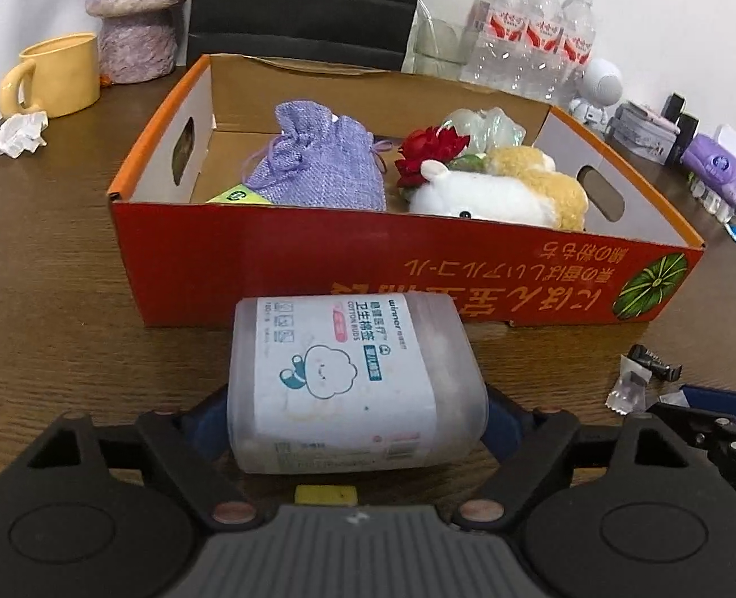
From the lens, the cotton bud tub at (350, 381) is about 5 in away.
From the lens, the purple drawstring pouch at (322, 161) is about 9 in away.
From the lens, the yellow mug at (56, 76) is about 12 in away.
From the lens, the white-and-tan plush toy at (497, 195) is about 9 in away.
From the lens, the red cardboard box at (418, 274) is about 7 in away.
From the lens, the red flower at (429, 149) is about 11 in away.
